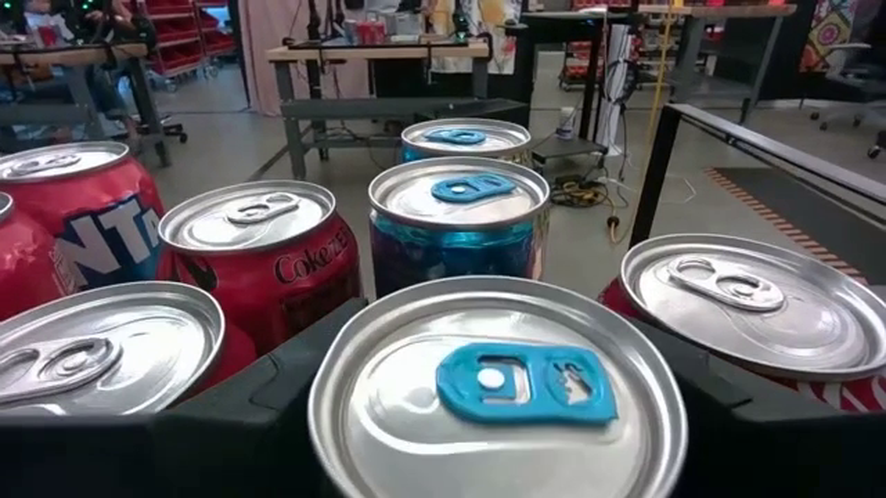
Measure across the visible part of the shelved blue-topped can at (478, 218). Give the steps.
True size ≈ 4.8 cm
Endpoints: (372, 231), (549, 211)
Size in pixels = √((549 - 372)² + (231 - 211)²) = 178 px
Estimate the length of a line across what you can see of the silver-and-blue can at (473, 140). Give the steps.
True size ≈ 5.0 cm
Endpoints: (401, 138), (529, 142)
Size in pixels = √((529 - 401)² + (142 - 138)²) = 128 px
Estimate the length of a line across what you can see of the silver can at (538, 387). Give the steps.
True size ≈ 5.2 cm
Endpoints: (312, 387), (677, 387)
Size in pixels = 677 - 312 = 365 px
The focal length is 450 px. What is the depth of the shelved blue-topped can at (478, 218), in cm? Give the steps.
Distance = focal length × true size / size in pixels = 450 × 4.8 / 178 = 12.1 cm
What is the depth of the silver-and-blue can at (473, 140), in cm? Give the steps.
Distance = focal length × true size / size in pixels = 450 × 5.0 / 128 = 17.6 cm
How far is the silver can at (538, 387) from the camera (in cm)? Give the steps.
Distance = focal length × true size / size in pixels = 450 × 5.2 / 365 = 6.4 cm
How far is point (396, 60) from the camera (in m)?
2.568
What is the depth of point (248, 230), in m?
0.132
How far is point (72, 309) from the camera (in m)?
0.099
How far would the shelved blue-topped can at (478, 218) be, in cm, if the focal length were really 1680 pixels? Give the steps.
Distance = focal length × true size / size in pixels = 1680 × 4.8 / 178 = 45.3 cm
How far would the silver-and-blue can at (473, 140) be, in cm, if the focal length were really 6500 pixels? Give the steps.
Distance = focal length × true size / size in pixels = 6500 × 5.0 / 128 = 253.9 cm
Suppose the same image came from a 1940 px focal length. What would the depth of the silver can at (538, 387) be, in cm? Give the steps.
Distance = focal length × true size / size in pixels = 1940 × 5.2 / 365 = 27.6 cm
